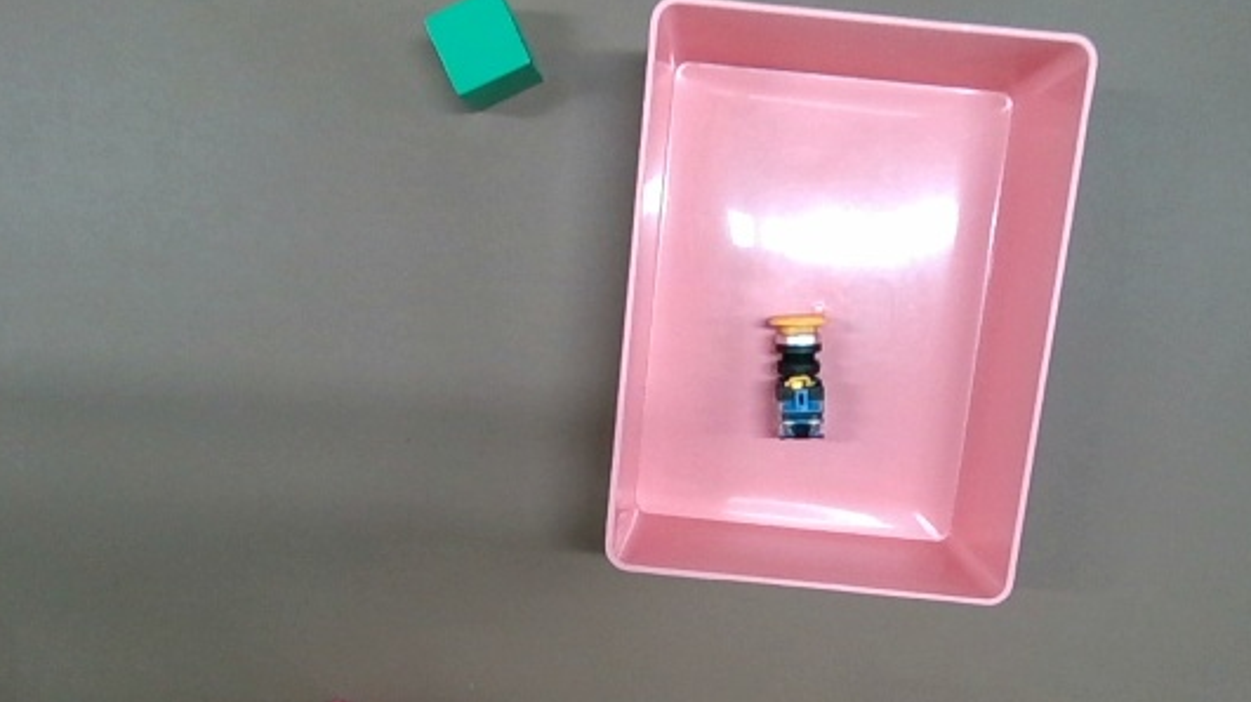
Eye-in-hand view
<question>Estimate the true distance between the green cube at <479, 43> and the pink tray at <863, 168>. Use meters. Tell me briefly.</question>
<answer>About 0.251 metres.</answer>
<question>Give me the width of the green cube at <479, 43>, please. Use meters. Tell me briefly.</question>
<answer>Looks like 0.052 metres.</answer>
<question>If I'm looking through this camera, how far away is the pink tray at <863, 168> (meters)? Tell me briefly.</question>
<answer>Roughly 0.591 metres.</answer>
